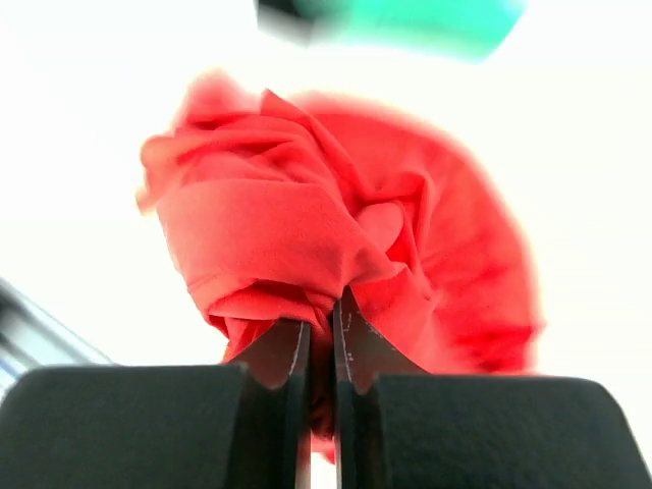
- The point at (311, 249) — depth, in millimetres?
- About 119 millimetres
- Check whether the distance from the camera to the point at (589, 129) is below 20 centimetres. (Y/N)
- N
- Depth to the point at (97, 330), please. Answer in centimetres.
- About 36.0 centimetres
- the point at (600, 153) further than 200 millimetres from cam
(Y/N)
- Y
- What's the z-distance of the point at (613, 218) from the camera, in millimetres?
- About 351 millimetres
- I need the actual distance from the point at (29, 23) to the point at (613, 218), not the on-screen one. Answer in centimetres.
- About 56.1 centimetres
